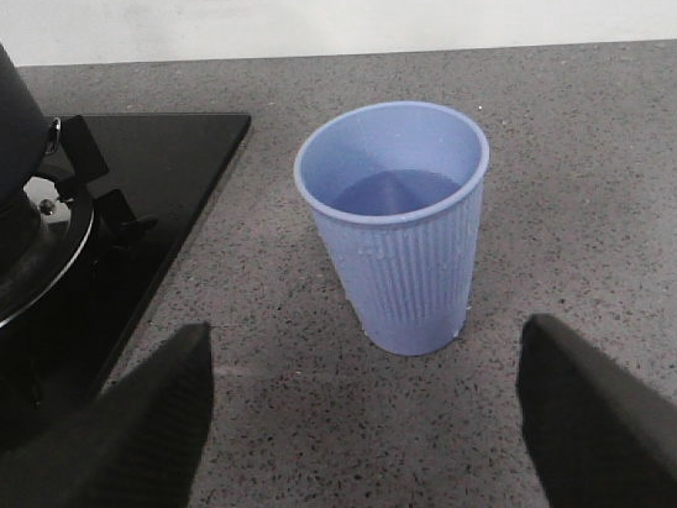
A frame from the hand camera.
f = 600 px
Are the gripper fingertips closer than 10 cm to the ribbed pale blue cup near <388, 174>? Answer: nope
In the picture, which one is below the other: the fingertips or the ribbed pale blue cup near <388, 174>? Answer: the fingertips
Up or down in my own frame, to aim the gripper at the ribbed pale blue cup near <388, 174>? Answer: down
